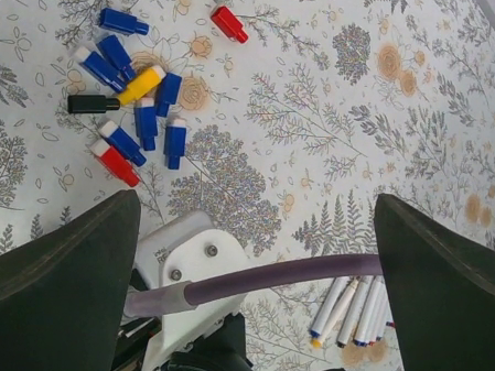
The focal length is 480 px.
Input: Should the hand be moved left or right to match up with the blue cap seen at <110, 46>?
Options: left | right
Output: left
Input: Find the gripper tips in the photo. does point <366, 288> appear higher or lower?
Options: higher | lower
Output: lower
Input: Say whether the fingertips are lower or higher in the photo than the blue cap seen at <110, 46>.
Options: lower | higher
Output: lower
